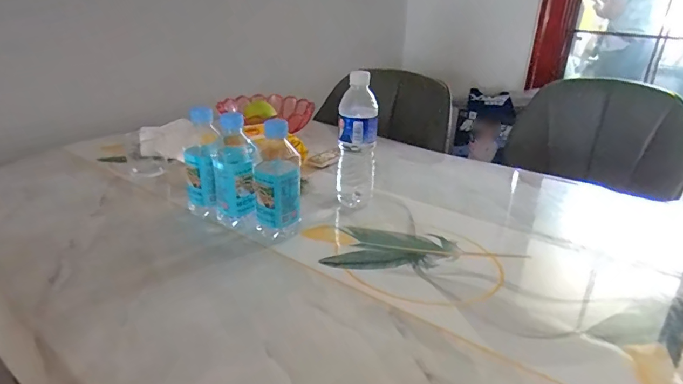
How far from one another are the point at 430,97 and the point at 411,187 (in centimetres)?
52.6

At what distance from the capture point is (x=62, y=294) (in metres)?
0.51

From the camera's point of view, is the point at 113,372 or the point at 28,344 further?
the point at 28,344

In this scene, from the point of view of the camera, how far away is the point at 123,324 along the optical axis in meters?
0.47

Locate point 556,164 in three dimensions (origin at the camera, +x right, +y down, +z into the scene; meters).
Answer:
(0.713, -0.090, 1.414)

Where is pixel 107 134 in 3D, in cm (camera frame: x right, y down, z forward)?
(-55.9, -13.7, 101.7)

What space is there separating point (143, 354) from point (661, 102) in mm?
1492

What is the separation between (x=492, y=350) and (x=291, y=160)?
361 millimetres

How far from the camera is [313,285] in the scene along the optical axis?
54.0cm

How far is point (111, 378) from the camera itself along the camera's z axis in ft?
1.30

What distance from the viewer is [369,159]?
73.5 cm

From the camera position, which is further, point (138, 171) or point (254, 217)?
point (138, 171)

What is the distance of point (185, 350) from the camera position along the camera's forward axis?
43.1 centimetres

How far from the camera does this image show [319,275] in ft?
1.86

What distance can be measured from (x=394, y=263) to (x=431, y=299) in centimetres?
8.7

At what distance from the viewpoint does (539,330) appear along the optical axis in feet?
1.56

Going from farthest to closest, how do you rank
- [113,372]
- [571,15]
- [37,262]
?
[571,15] > [37,262] > [113,372]

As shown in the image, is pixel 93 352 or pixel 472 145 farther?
pixel 472 145

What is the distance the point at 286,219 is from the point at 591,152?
117.0 centimetres

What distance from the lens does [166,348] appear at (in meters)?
0.43

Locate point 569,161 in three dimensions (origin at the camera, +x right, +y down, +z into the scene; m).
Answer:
(0.750, -0.100, 1.400)

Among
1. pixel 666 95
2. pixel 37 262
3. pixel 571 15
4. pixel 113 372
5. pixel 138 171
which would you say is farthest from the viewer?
pixel 571 15

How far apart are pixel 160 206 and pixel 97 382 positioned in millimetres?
425
